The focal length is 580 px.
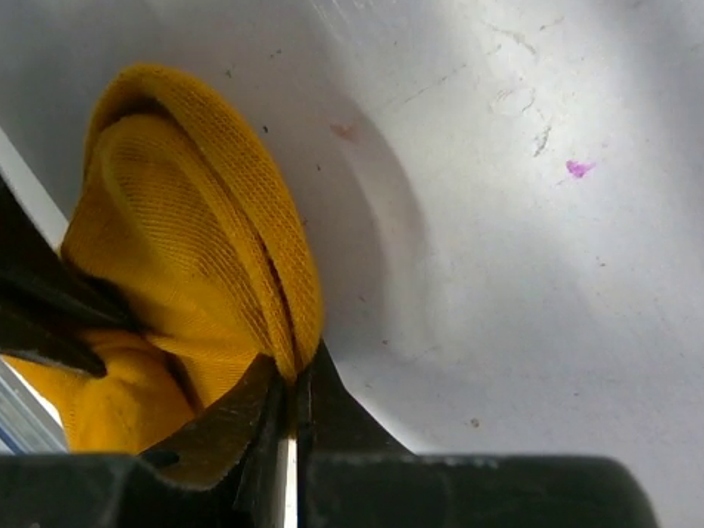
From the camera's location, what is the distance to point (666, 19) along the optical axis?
0.078m

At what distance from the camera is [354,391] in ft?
0.501

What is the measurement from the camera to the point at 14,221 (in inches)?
4.83

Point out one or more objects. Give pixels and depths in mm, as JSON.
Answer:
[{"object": "sock", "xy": [197, 243], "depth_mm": 124}]

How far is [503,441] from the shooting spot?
0.135 m

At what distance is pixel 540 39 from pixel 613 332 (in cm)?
5.3

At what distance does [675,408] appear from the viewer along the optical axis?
0.109m

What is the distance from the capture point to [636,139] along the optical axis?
0.286 feet

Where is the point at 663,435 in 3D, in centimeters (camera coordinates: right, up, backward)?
(5.9, -3.3, -11.3)

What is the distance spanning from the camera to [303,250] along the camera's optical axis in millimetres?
114

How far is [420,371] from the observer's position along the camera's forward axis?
0.136 meters

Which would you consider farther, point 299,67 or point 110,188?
point 110,188

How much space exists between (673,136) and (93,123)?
11.3 centimetres

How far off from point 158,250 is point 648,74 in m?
0.102

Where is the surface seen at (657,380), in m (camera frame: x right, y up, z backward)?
(0.055, -0.021, -0.107)

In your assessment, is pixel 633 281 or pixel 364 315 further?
pixel 364 315

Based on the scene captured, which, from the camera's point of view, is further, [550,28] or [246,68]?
[246,68]

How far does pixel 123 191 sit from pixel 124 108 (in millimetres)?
18
